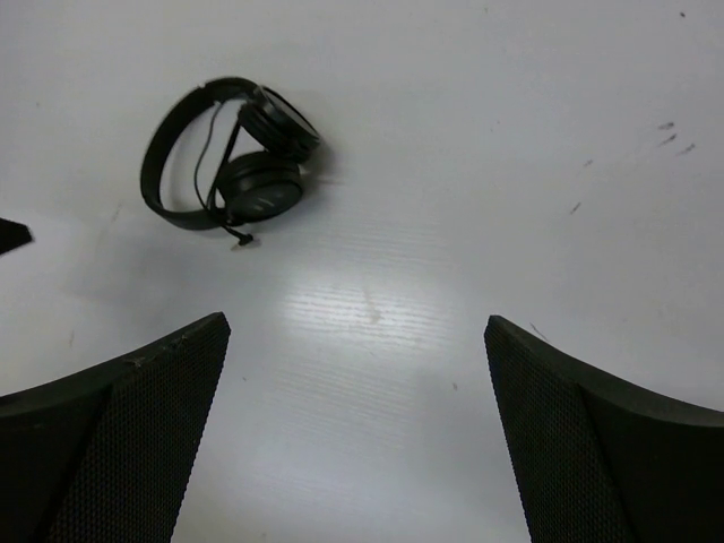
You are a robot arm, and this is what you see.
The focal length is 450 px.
Question: Tell me how far into the scene the headphones @ (257, 183) sits, measured from the camera.
A. 51.1 centimeters B. 22.1 centimeters C. 33.6 centimeters
Answer: C. 33.6 centimeters

Question: Do I correct left or right to get aligned with the headphones @ (257, 183)?
A. left B. right
Answer: A. left

